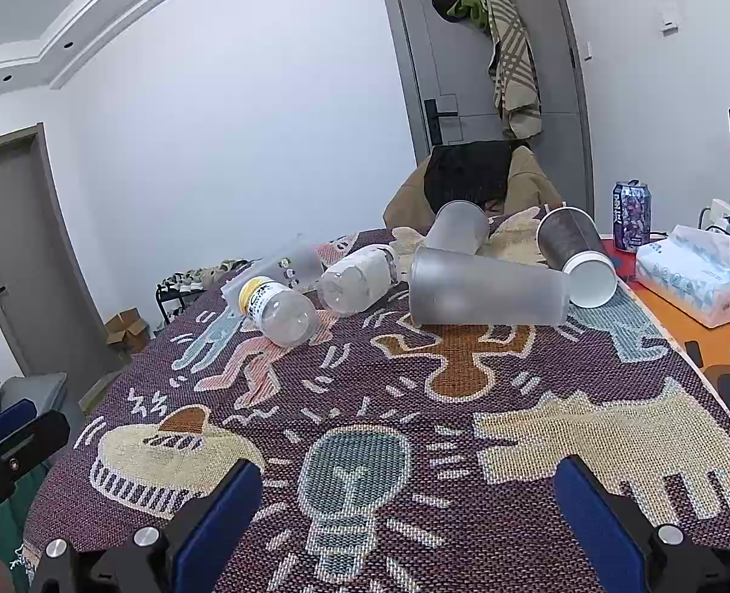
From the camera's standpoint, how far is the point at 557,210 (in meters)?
0.428

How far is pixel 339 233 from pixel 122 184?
5.170 feet

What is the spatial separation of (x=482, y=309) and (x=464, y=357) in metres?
0.054

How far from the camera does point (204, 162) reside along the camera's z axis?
1913 millimetres

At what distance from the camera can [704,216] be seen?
53.2 centimetres

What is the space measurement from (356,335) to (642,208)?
464 millimetres

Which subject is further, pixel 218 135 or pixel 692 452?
pixel 218 135

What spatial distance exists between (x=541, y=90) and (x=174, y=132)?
6.559ft

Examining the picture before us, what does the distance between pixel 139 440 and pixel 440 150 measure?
112.4 centimetres

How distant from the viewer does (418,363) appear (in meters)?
0.330

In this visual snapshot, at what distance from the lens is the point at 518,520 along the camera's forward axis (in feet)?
0.539

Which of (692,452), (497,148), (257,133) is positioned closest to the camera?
(692,452)

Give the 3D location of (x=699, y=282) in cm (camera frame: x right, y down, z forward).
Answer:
(34.4, -3.1, 27.0)

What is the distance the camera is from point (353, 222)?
1.942 metres

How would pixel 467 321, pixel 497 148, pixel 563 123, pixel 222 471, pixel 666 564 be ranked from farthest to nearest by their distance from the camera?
pixel 563 123
pixel 497 148
pixel 467 321
pixel 222 471
pixel 666 564

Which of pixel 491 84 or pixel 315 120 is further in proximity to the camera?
pixel 315 120

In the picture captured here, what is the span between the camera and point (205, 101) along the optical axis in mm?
1762

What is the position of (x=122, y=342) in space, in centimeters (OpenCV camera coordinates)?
(-182.2, 26.6, 231.9)

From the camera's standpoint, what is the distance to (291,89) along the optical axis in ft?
5.547

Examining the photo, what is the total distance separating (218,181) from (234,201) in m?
0.161

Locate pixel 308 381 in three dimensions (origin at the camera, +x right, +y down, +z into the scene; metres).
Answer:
(-0.055, 0.080, 0.345)

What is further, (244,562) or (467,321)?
(467,321)

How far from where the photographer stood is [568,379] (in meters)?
0.260
